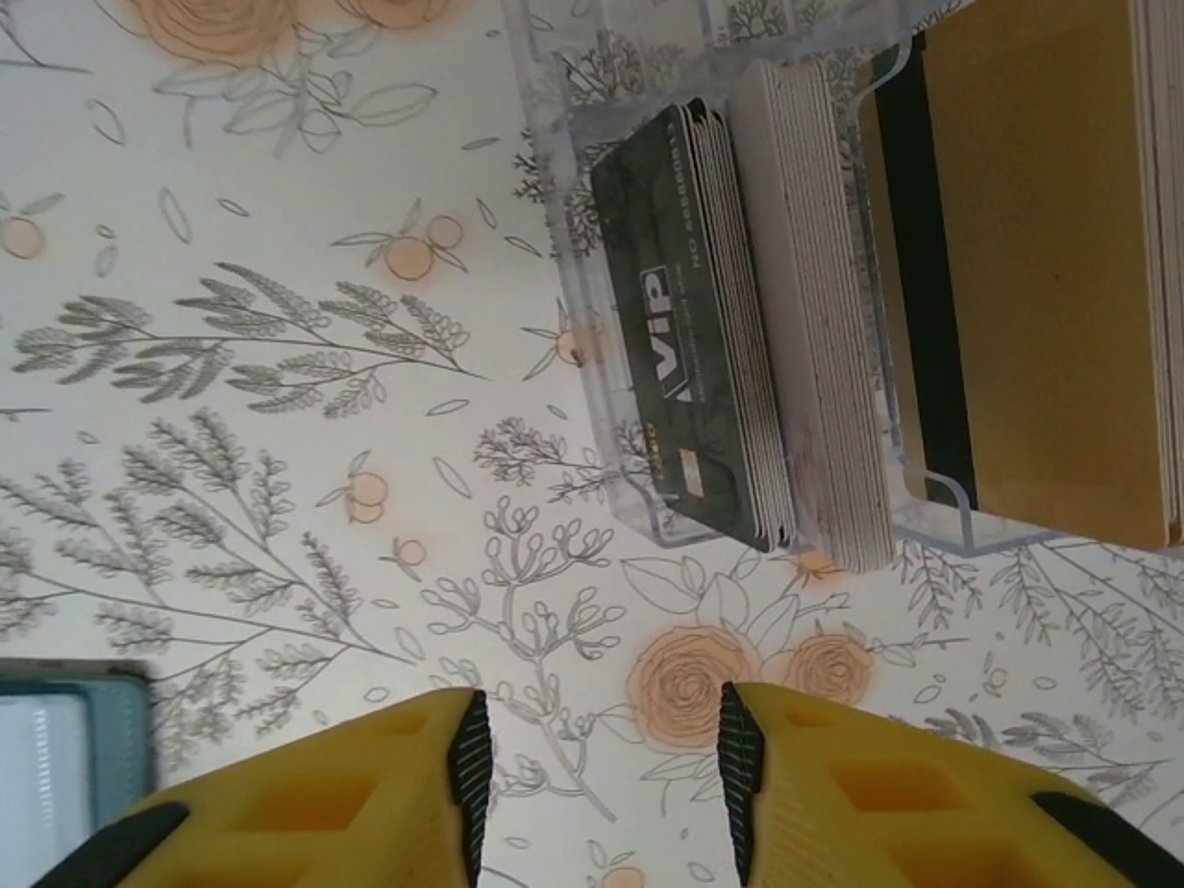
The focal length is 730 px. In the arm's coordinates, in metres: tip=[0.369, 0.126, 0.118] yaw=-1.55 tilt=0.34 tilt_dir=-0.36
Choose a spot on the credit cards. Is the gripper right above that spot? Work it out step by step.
Credit cards: at (814, 315)
Going straight down, the gripper lands at: (551, 528)
Gap right in the picture ≈ 0.041 m
Gap up in the picture ≈ 0.053 m
Picture right, in the arm's axes = (cos(yaw), sin(yaw)) = (cos(-1.55), sin(-1.55)) = (0.021, -1.000)
Picture up, in the arm's axes = (-sin(yaw), cos(yaw)) = (1.000, 0.021)
Move = gap right * picture right + gap up * picture up = 0.041 * (0.021, -1.000) + 0.053 * (1.000, 0.021) = (0.054, -0.040) m
New position = tip + move = (0.369, 0.126) + (0.054, -0.040) = (0.423, 0.086) m
Length of the move = sqrt(0.054^2 + (-0.040)^2) = 0.067 m
Lined up (within 0.02 m)? 0.067 >= 0.02, so no
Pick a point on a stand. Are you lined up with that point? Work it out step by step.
Stand: at (592, 370)
Going straight down, the gripper lands at: (551, 528)
Gap right in the picture ≈ 0.012 m
Gap up in the picture ≈ 0.043 m
Picture right, in the arm's axes = (cos(yaw), sin(yaw)) = (cos(-1.55), sin(-1.55)) = (0.021, -1.000)
Picture up, in the arm's axes = (-sin(yaw), cos(yaw)) = (1.000, 0.021)
Move = gap right * picture right + gap up * picture up = 0.012 * (0.021, -1.000) + 0.043 * (1.000, 0.021) = (0.043, -0.011) m
New position = tip + move = (0.369, 0.126) + (0.043, -0.011) = (0.412, 0.115) m
Length of the move = sqrt(0.043^2 + (-0.011)^2) = 0.044 m
Lined up (within 0.02 m)? 0.044 >= 0.02, so no
